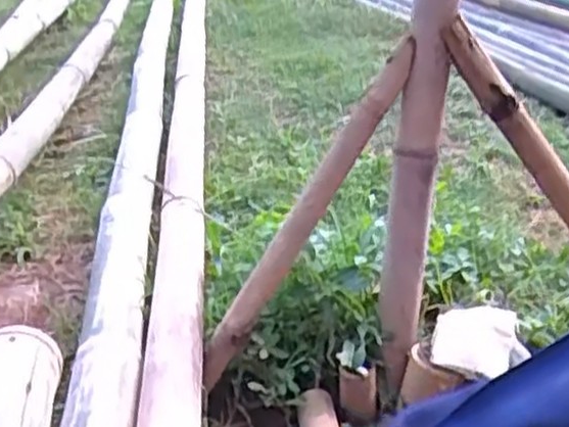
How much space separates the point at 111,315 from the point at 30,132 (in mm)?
664

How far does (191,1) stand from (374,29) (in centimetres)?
57.6

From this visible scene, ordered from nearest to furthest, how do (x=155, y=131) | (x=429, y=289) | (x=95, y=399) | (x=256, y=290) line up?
1. (x=95, y=399)
2. (x=256, y=290)
3. (x=429, y=289)
4. (x=155, y=131)

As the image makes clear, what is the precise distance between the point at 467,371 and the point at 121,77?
4.199 feet

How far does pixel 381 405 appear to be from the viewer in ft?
3.481

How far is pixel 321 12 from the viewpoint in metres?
2.383

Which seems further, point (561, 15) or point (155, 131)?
point (561, 15)

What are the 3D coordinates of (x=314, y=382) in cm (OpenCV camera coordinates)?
(4.0, 22.6, 108.1)

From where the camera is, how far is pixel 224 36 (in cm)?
224.4

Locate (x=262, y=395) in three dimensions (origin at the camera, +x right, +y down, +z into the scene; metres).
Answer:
(-0.029, 0.239, 1.059)

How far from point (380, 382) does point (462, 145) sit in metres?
0.838

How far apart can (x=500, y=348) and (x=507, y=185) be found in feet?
1.788

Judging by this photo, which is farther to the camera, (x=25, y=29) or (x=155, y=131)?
(x=25, y=29)

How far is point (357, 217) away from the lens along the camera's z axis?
1441 mm

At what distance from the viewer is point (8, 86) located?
2.089m

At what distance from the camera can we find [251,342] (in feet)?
3.517

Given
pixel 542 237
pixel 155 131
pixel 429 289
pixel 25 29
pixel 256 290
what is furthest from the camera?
pixel 25 29

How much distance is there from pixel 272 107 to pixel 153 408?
3.374ft

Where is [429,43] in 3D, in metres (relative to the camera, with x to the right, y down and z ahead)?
(0.160, -0.188, 0.893)

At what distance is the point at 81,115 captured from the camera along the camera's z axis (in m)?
1.798

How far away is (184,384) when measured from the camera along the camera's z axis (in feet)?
3.064

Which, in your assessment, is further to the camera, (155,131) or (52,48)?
(52,48)

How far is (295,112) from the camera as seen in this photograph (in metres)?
1.783
